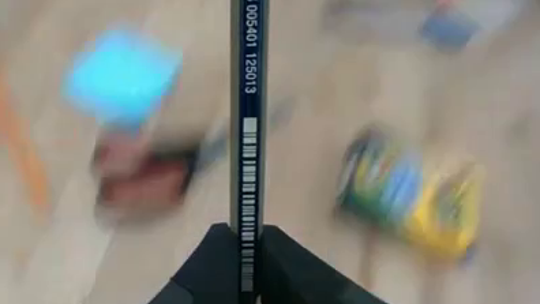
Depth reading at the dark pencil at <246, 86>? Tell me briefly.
About 3.5 inches from the camera.

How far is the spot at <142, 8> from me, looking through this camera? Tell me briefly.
Around 16.8 inches.

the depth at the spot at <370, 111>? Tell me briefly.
Roughly 17.0 inches.

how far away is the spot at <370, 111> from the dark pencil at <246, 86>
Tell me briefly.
Looks like 14.1 inches.

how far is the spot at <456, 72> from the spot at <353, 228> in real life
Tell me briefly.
About 9.0 inches.

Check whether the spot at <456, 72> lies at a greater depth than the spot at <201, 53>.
yes

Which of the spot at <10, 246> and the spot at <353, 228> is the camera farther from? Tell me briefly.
The spot at <353, 228>, I'd say.

